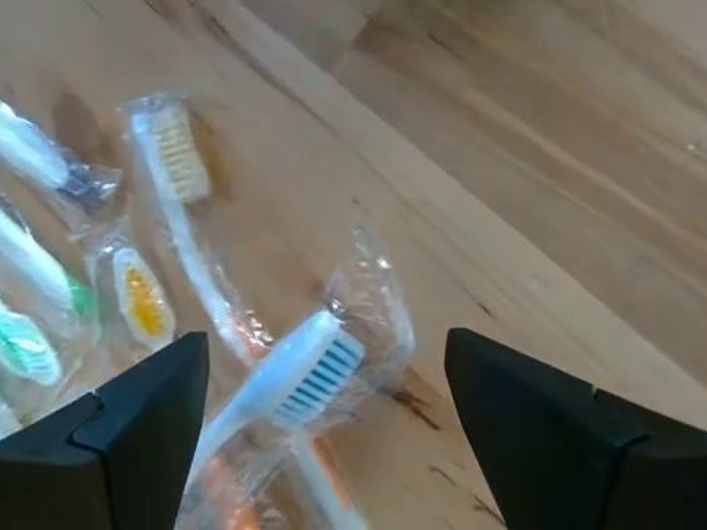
What planar nudge makes the fingers point straight at the white toothbrush at x=299, y=380 in cm? Answer: 0.9 left, 0.8 down
